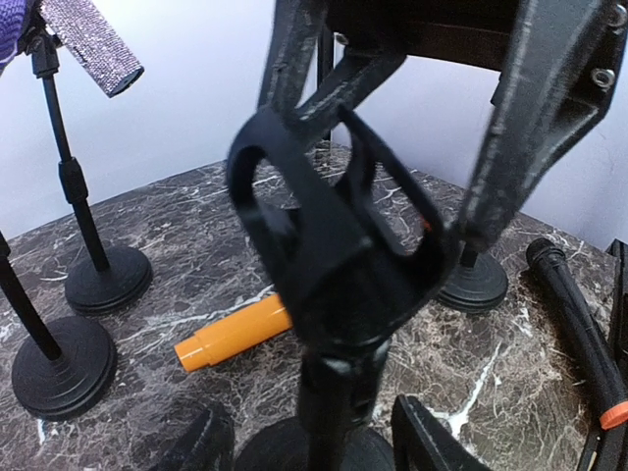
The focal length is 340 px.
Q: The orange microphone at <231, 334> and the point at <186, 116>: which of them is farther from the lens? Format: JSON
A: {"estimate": "point at <186, 116>"}
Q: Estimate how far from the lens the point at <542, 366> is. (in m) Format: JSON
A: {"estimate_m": 0.243}
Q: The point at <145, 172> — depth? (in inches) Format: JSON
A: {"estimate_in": 23.1}
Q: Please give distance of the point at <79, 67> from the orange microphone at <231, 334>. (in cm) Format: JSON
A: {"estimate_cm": 50.2}
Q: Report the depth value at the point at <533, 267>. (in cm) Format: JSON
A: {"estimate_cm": 33.4}
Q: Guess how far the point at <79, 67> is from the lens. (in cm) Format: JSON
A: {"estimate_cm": 42.0}
